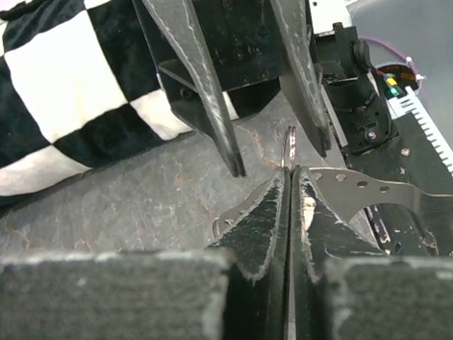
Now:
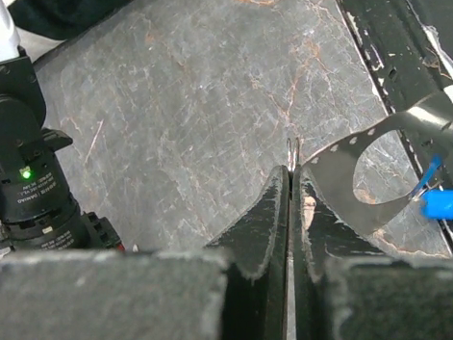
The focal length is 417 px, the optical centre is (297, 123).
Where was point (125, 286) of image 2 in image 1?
on the gripper
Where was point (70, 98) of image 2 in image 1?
[90, 222]
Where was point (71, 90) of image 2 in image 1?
[92, 214]
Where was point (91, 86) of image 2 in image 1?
[114, 214]
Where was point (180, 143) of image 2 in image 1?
hidden
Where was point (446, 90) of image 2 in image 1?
hidden
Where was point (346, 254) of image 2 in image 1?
on the gripper
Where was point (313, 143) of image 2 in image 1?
hidden
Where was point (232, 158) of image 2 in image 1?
hidden
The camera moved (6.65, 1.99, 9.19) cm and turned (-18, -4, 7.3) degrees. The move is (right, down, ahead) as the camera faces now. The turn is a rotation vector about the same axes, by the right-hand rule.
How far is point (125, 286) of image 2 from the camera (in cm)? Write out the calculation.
Match in image 1: it moves with the camera, so can't triangulate
Depth by eye ~ 3.2 cm
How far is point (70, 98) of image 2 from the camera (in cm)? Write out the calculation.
Match in image 1: (90, 222)
Lens distortion: small
Without the rotation = (90, 222) rotated by (18, 4, -7.3) degrees = (136, 111)
Parallax in x = 136 - 70 = 66 px
Pixels from centre = 136 - 297 = -161 px
Depth = (focal length * move right - pixels from centre * move ahead) / parallax = (417 * 6.65 - (-161) * 9.19) / 66 = (2773.05 - (-1479.59)) / 66 = 4252.64 / 66 = 64.4 cm
